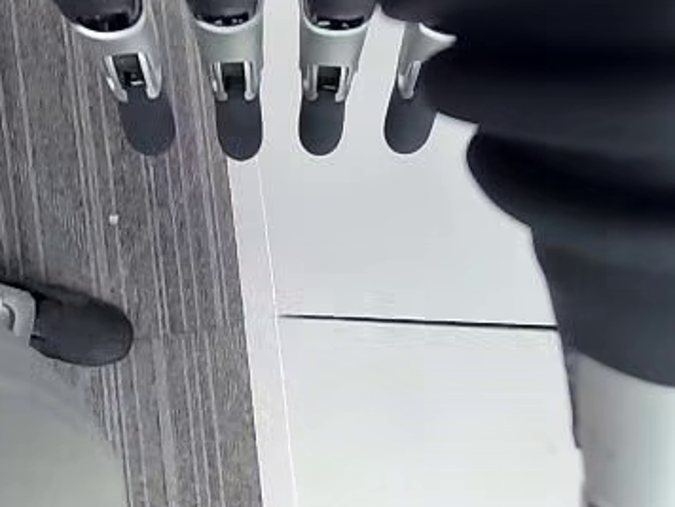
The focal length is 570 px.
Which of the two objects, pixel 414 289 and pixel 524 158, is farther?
pixel 414 289

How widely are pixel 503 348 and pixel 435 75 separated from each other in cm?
24.9

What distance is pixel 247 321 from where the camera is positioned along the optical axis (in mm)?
663

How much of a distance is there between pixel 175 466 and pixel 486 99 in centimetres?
64.1

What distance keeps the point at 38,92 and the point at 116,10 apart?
545mm

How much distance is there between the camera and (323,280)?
0.476 meters

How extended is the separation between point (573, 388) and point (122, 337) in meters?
0.575

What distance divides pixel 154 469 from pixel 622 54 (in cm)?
65.1

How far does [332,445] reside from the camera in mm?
493

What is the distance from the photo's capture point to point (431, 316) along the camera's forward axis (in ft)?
1.143

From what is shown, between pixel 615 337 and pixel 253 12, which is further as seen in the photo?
pixel 253 12

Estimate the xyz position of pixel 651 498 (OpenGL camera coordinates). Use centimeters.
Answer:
(3.7, -2.9, -7.2)

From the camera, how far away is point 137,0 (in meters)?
0.111

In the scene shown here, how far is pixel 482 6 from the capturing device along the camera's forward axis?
0.059 m

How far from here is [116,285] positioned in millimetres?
602

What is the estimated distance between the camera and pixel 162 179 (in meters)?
0.626

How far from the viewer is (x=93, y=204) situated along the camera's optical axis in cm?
59.4

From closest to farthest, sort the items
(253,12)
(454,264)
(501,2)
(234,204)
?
1. (501,2)
2. (253,12)
3. (454,264)
4. (234,204)

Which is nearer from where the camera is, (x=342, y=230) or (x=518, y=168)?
(x=518, y=168)

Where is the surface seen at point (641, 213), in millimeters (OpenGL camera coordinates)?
(30, 4, -57)

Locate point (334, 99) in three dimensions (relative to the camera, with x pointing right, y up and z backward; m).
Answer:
(-0.001, 0.047, -0.170)

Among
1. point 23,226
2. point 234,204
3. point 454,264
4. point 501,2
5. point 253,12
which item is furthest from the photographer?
point 234,204

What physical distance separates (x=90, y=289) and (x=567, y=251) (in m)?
0.598
